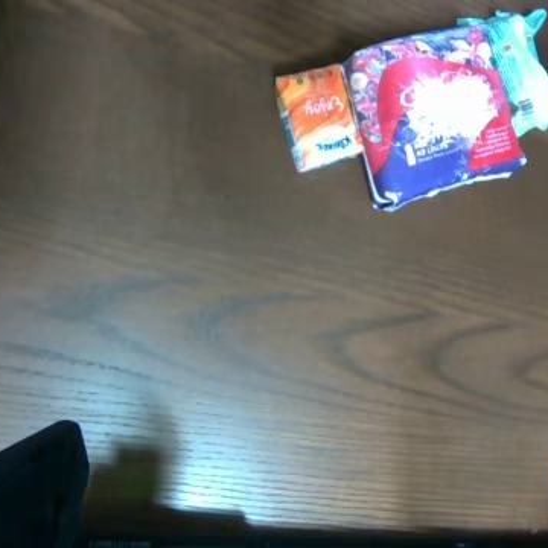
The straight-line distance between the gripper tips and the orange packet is 33.9 centimetres.
